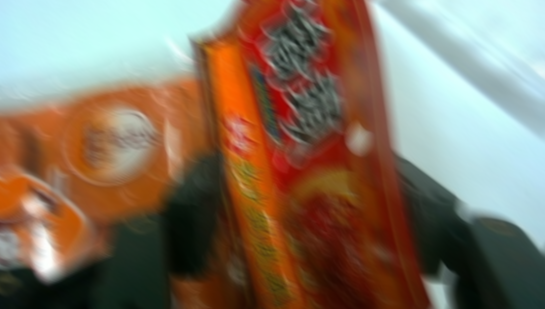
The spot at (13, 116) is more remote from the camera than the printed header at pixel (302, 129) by 2.5 centimetres.
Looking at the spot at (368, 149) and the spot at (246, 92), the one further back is the spot at (246, 92).
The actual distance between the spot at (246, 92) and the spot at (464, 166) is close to 10.9 centimetres.
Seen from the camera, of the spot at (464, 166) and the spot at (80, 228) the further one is the spot at (464, 166).
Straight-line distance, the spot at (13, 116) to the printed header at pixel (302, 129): 13.5 centimetres.
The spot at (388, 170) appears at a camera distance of 7.0 centimetres.
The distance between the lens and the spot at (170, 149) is 11.9 centimetres.
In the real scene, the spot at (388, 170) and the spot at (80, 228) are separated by 11.1 centimetres, point to point.
